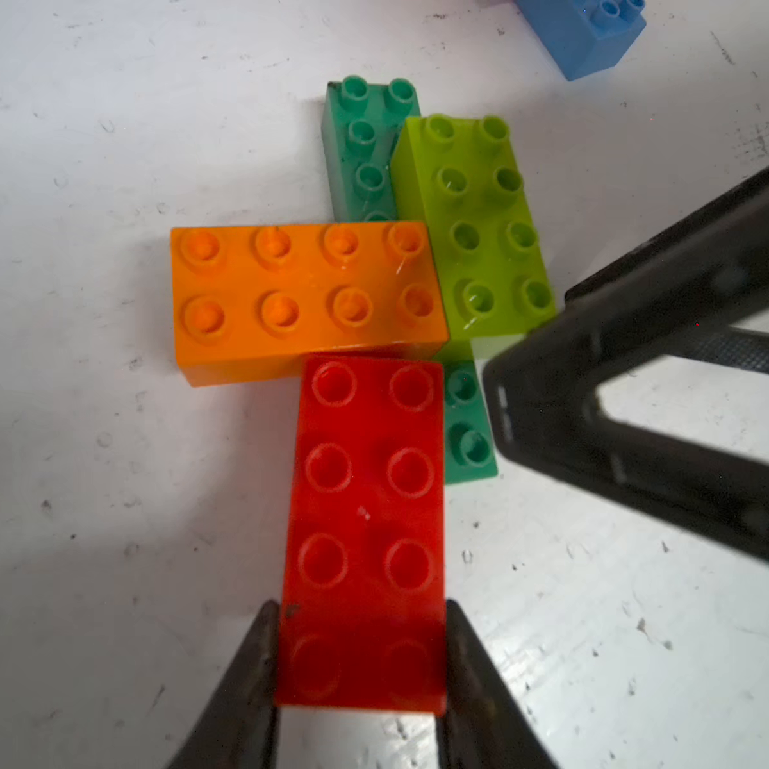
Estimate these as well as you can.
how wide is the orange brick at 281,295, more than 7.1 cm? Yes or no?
no
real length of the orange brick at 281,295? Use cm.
6.1 cm
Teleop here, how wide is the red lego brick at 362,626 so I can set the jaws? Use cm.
3.0 cm
